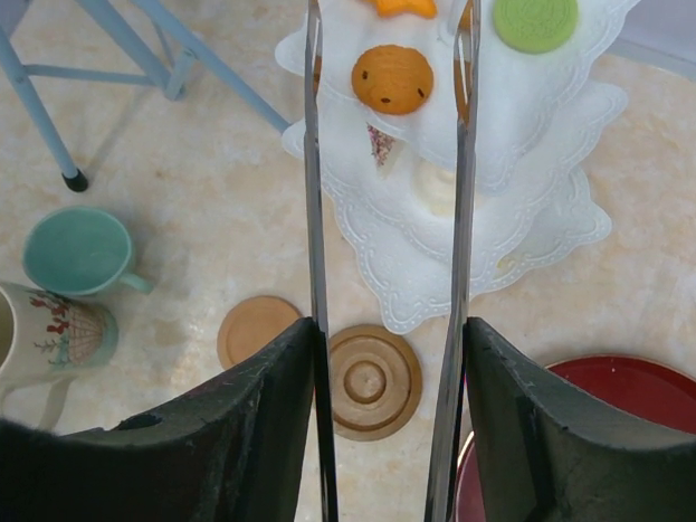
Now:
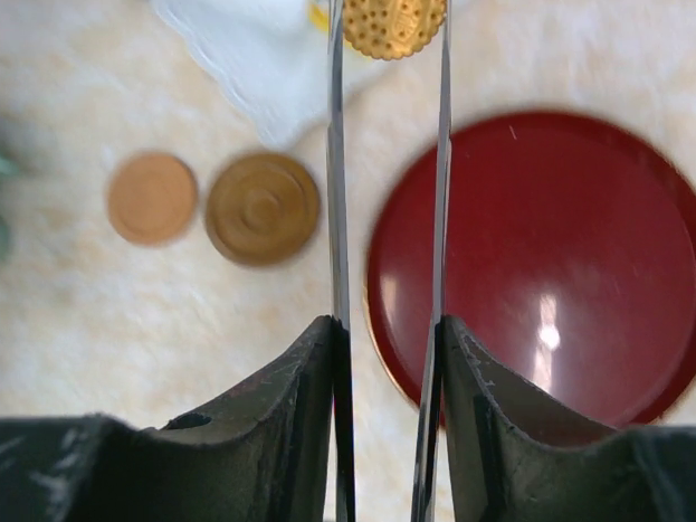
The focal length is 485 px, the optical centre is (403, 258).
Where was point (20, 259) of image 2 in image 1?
[121, 364]
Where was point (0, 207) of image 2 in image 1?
[117, 309]
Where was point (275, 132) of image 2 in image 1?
[395, 310]
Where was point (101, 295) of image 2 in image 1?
hidden
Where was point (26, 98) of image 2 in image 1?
[170, 214]
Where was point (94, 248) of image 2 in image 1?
[195, 373]
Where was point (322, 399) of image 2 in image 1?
on the gripper
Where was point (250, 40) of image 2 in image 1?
[391, 219]
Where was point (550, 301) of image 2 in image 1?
out of view
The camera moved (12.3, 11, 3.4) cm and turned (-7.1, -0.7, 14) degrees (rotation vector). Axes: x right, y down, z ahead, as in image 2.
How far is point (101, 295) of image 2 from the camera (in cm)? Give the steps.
In image 1: hidden, so can't triangulate
Estimated depth ~ 46.0 cm
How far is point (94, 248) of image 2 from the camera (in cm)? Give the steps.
In image 1: (195, 373)
Lens distortion: small
Corrected for the turn = (195, 373) rotated by (7.1, 0.7, -14) degrees = (233, 355)
Shift in x = 233 - 94 = 139 px
Pixels from centre = 233 - 403 = -170 px
Depth = (focal length * move right - pixels from centre * move ahead) / shift = (485 * 12.3 - (-170) * 3.4) / 139 = (5965.5 - (-578)) / 139 = 6543.5 / 139 = 47.1 cm
